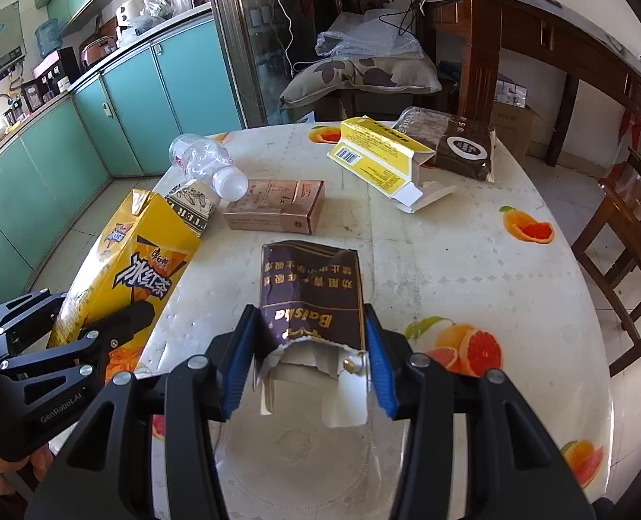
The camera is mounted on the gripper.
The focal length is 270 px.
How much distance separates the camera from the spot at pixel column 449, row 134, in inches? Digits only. 11.1
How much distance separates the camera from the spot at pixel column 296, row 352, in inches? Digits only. 3.9
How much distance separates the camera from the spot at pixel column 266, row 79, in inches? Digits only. 24.5
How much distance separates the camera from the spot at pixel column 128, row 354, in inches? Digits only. 4.9
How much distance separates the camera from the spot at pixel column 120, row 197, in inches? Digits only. 46.8
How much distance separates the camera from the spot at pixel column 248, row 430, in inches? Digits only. 5.6
